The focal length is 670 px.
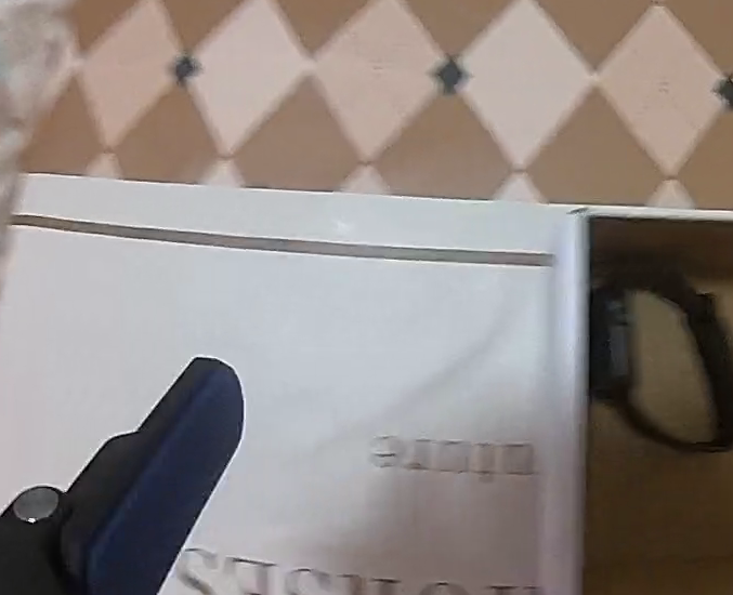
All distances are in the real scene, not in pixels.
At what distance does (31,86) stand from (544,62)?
0.25m

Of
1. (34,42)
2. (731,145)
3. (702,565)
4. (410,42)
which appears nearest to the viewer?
(702,565)

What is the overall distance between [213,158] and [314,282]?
0.07 meters

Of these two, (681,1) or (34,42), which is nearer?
(681,1)

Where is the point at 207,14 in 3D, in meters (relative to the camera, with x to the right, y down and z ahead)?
(-0.080, -0.127, 0.287)

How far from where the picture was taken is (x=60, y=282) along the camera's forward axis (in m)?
0.28

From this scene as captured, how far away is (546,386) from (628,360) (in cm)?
4.1

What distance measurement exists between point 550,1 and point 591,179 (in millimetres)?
84

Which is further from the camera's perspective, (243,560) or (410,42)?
(410,42)

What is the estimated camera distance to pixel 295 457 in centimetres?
24.9

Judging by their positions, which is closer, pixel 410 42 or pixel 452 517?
pixel 452 517

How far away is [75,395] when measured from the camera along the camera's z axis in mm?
268

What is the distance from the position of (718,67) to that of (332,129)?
0.17 meters

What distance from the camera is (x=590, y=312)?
0.22 metres

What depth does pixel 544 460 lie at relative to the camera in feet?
0.77

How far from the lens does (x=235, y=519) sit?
0.819 feet

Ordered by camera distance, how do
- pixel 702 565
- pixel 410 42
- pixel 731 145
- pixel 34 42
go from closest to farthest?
pixel 702 565, pixel 731 145, pixel 410 42, pixel 34 42

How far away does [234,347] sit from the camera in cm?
26.0

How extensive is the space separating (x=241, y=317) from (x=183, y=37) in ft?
0.44

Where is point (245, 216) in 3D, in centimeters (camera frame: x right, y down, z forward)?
(-5.0, -3.1, 26.7)

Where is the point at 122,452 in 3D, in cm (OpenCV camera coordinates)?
(-3.6, 2.4, 9.2)

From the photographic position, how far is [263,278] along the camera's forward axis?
0.860 feet

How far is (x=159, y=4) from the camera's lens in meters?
0.29
